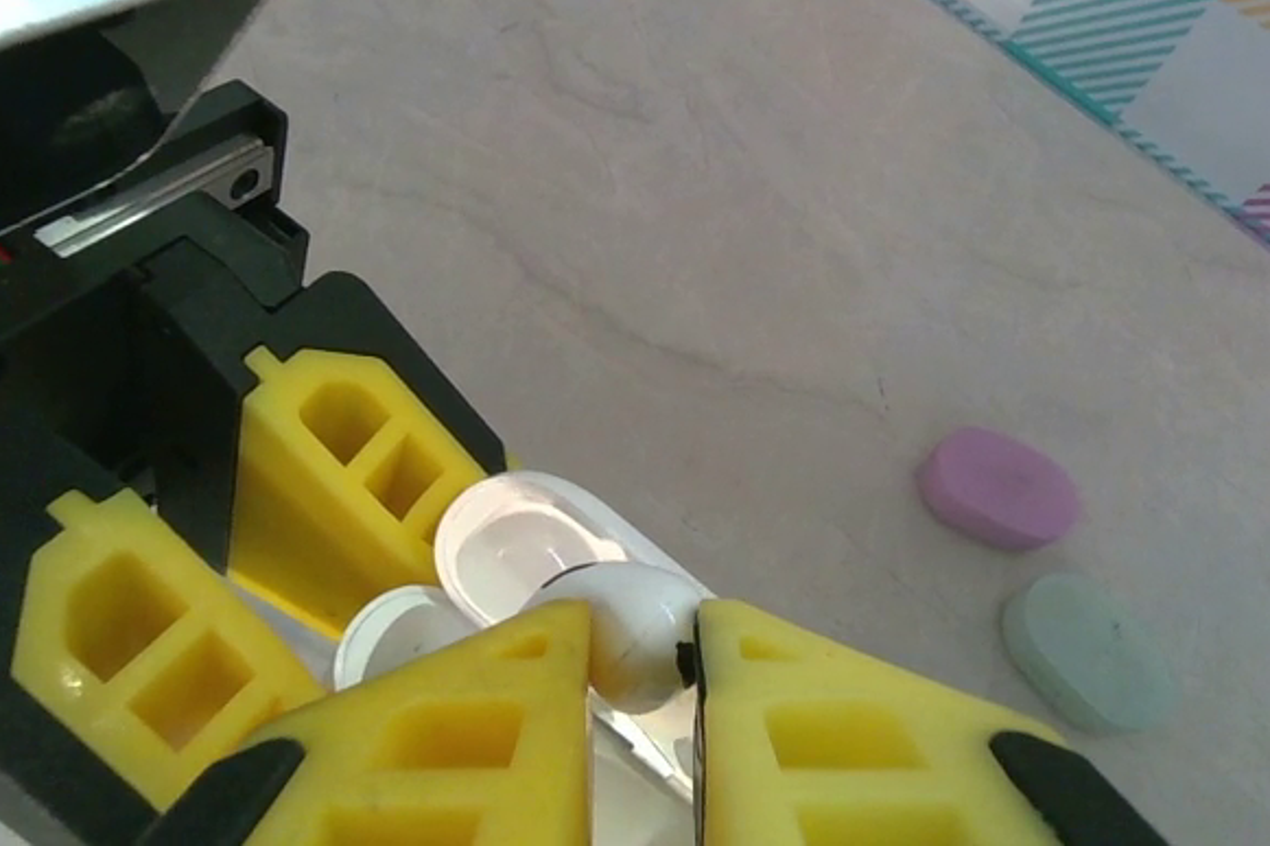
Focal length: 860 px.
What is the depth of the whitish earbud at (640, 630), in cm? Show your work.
Real span ≈ 1.7 cm
Endpoints: (588, 566), (686, 687)
Apparent span = sqrt((686 - 588)^2 + (687 - 566)^2) = 156 px
Distance from the camera = focal length * real span / apparent span = 860 * 1.7 / 156 = 9.4 cm
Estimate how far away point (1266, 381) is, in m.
0.43
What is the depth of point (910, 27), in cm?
55.0
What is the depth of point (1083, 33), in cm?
53.4
